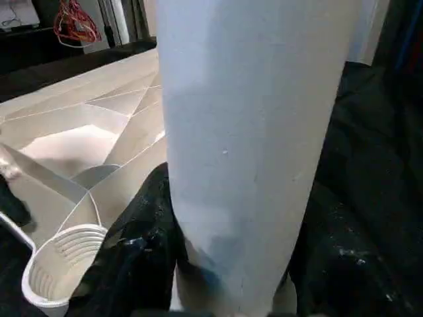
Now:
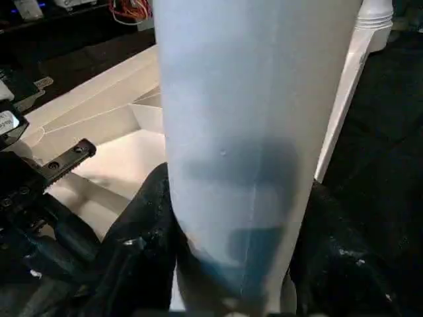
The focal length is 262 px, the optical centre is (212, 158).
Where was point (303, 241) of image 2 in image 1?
on the gripper
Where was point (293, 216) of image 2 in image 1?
on the gripper
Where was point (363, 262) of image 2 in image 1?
on the gripper
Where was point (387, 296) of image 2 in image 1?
on the gripper
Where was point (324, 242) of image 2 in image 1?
on the gripper
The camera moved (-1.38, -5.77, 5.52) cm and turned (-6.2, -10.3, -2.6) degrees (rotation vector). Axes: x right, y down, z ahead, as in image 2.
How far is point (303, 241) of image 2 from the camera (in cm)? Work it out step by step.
Match in image 1: it moves with the camera, so can't triangulate
Depth by eye ≈ 7.0 cm
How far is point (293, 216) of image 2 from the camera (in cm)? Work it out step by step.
Match in image 1: it moves with the camera, so can't triangulate
Depth by eye ≈ 6.3 cm
